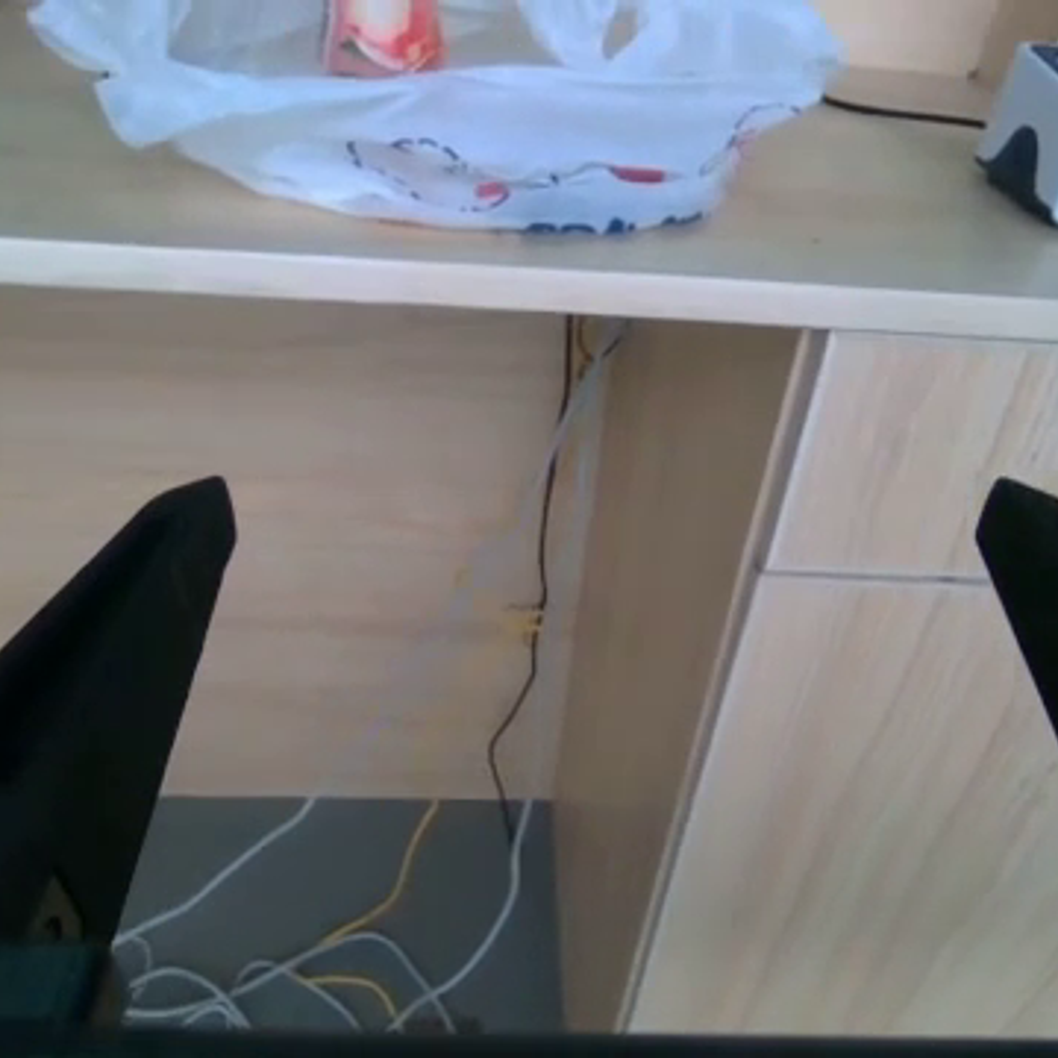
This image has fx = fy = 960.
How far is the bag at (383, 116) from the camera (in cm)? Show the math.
Physical size ≈ 29.2 cm
Opposite edges: (107, 116), (792, 116)
Size in the image = 792 - 107 = 685 px
Distance = focal length × physical size / size in the image = 960 × 29.2 / 685 = 40.9 cm
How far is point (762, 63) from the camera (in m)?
0.455
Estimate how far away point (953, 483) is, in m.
0.454
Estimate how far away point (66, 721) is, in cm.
8.5
